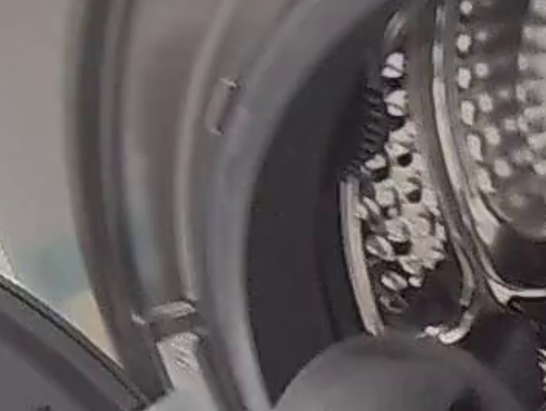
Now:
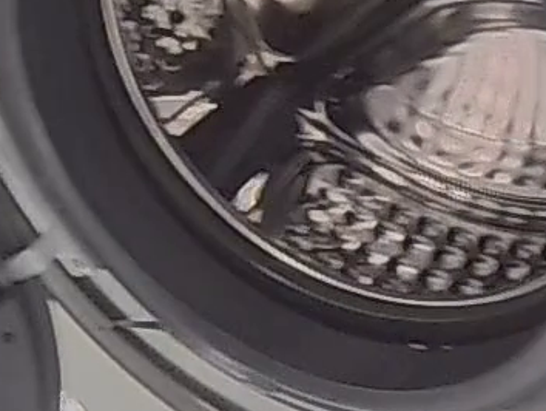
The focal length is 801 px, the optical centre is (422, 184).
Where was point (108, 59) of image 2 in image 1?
[351, 306]
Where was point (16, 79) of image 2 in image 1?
[235, 337]
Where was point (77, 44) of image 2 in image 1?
[314, 288]
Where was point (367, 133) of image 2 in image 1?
out of view
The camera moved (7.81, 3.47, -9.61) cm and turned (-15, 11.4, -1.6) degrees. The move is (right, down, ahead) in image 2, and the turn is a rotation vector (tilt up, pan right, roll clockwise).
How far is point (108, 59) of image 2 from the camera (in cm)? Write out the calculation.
In image 1: (351, 306)
Lens distortion: too large to triangulate
Estimated depth ~ 43.7 cm
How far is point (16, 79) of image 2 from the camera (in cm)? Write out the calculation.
In image 1: (235, 337)
Lens distortion: too large to triangulate
Estimated depth ~ 37.5 cm
